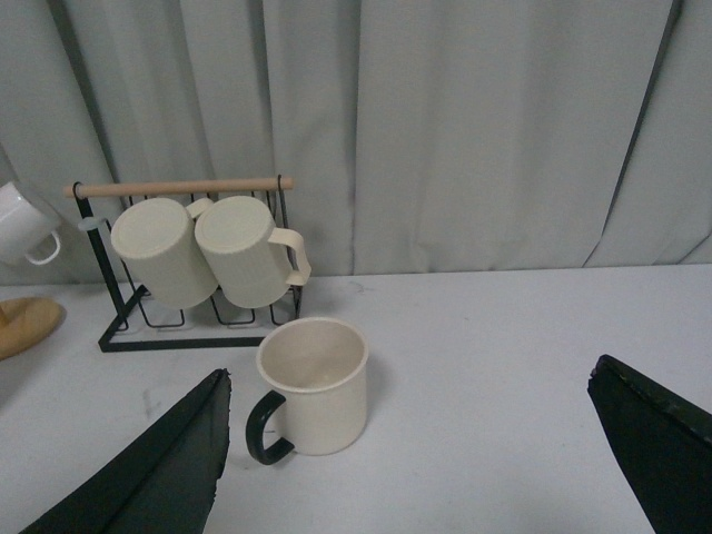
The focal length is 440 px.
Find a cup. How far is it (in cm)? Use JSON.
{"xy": [313, 358], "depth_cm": 43.6}
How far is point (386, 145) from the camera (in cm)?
50.9
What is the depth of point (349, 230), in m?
0.587
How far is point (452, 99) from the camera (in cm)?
48.8
